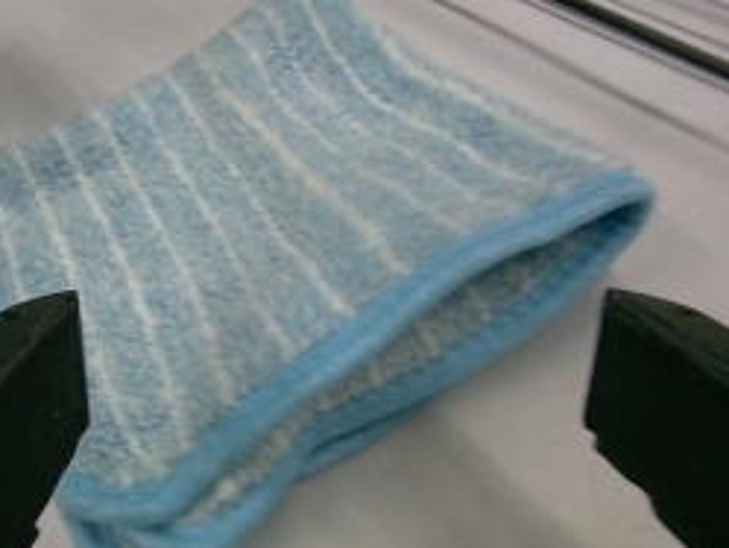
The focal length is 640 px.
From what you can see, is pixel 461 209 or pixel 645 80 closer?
pixel 461 209

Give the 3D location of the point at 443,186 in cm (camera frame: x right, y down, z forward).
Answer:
(1.9, -2.2, 16.3)

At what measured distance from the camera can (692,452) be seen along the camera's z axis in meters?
0.08

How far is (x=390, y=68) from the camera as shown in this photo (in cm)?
19.4

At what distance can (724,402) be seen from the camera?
7.6cm

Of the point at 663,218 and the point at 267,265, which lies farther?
the point at 663,218

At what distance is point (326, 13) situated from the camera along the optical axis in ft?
0.68

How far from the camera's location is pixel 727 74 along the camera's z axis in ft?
0.70

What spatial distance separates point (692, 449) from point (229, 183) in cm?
12.6

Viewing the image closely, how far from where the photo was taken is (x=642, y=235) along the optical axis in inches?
7.14

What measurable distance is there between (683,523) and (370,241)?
9.0 centimetres

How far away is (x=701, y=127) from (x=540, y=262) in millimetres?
88

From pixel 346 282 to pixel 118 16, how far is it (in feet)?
0.62

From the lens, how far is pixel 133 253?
6.29 inches

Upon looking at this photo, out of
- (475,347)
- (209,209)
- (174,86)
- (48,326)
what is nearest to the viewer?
(48,326)

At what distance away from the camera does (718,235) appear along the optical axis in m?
0.18

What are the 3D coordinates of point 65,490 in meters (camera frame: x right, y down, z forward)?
(-0.061, 0.045, 0.123)

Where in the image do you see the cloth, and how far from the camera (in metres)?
[276, 256], 0.154 metres
